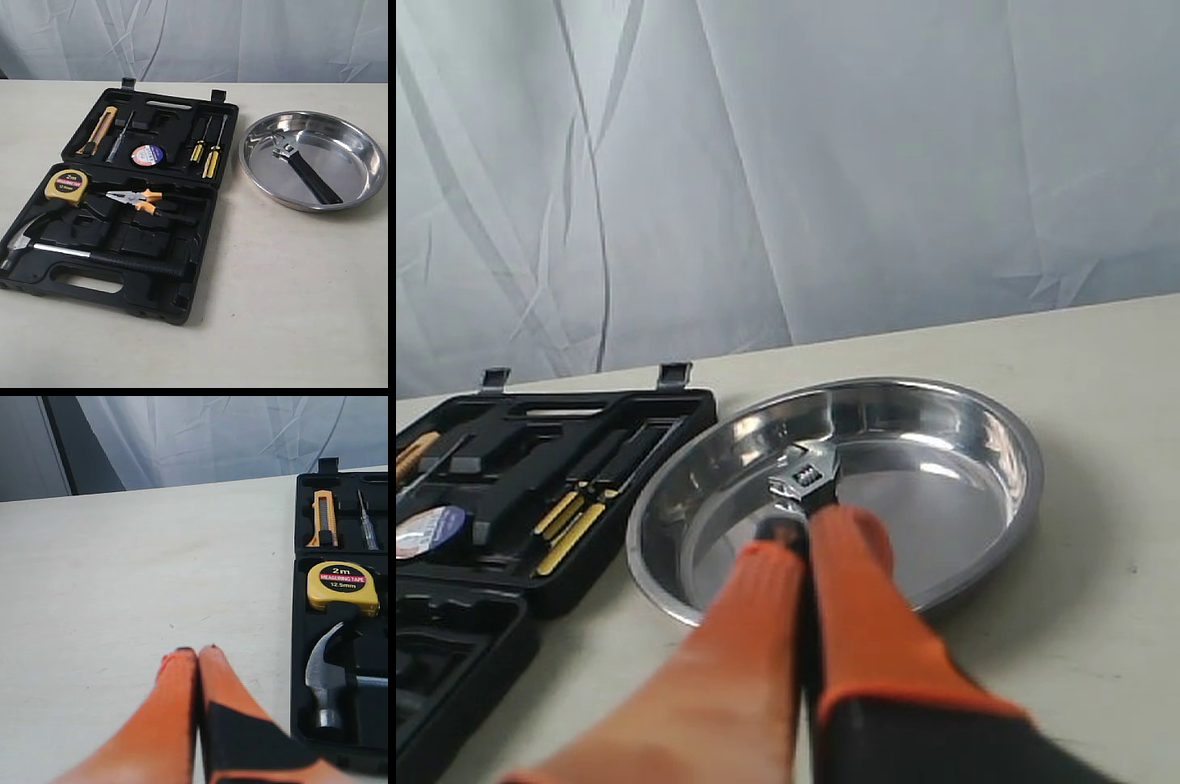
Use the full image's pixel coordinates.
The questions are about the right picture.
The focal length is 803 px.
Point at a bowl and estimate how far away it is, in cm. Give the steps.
Position in the image: (947, 472)
Edges: (634, 508), (1043, 486)
Span in pixels = sqrt((1043 - 634)^2 + (508 - 486)^2) = 410 px
Actual span ≈ 23.5 cm
Depth = focal length * actual span / span in pixels = 803 * 23.5 / 410 = 46.0 cm
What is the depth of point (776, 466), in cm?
55.1
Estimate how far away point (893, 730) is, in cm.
6.6
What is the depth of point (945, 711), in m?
0.070
